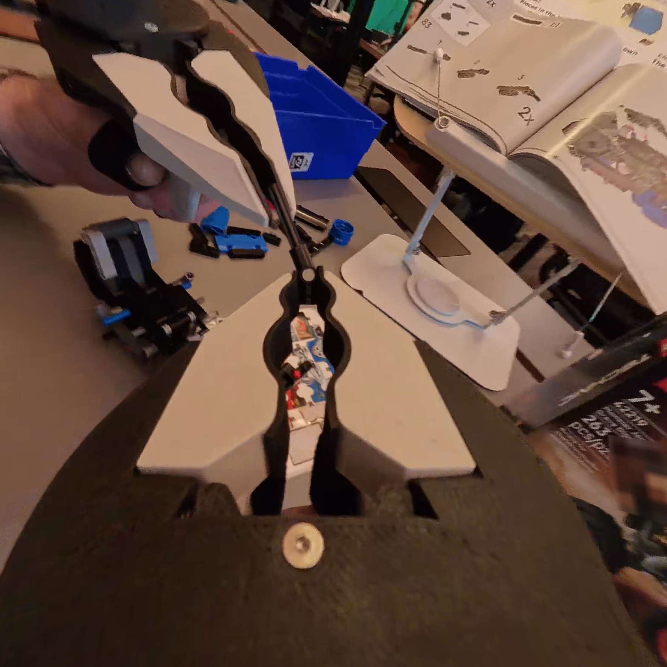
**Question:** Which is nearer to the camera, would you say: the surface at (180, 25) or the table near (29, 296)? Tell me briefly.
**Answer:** Should be the surface at (180, 25).

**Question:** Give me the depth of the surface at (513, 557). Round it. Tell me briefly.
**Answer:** Roughly 6 cm.

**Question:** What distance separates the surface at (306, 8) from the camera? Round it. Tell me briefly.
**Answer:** Maybe 196 cm.

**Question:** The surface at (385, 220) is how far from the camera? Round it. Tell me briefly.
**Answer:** 54 cm from the camera.

